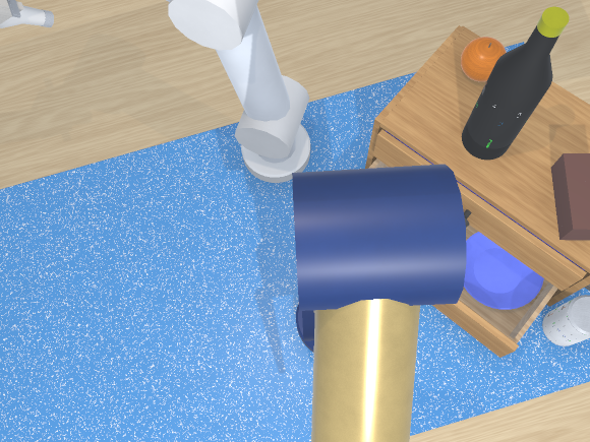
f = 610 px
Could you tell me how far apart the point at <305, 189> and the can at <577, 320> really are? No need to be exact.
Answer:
0.73 m
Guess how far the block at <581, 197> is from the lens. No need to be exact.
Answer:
0.91 m
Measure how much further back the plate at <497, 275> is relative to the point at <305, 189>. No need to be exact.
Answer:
0.68 m
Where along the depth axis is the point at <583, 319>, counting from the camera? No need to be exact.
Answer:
0.99 m
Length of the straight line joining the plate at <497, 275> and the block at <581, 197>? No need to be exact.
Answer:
0.25 m
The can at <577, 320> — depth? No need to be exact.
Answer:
0.99 m
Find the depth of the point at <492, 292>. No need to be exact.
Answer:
1.11 m
